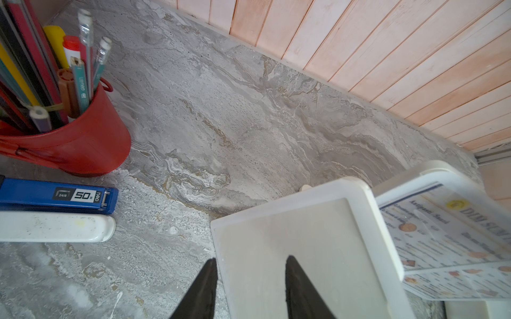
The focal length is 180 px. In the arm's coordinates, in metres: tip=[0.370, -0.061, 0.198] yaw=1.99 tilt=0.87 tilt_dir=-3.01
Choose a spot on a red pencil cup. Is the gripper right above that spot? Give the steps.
Red pencil cup: pixel (86, 148)
Where the gripper would land: (210, 245)
Gap right in the picture ~ -0.141 m
Gap up in the picture ~ 0.092 m
Picture right, in the arm's axes = (cos(yaw), sin(yaw)) = (cos(1.99), sin(1.99)) = (-0.407, 0.913)
Picture up, in the arm's axes = (-sin(yaw), cos(yaw)) = (-0.913, -0.407)
Move = gap right * picture right + gap up * picture up = -0.141 * (-0.407, 0.913) + 0.092 * (-0.913, -0.407) = (-0.027, -0.166) m
New position = tip + move = (0.370, -0.061) + (-0.027, -0.166) = (0.343, -0.227) m
Distance to move = sqrt((-0.027)**2 + (-0.166)**2) = 0.168 m
Lined up (within 0.02 m)? 0.168 >= 0.02, so no
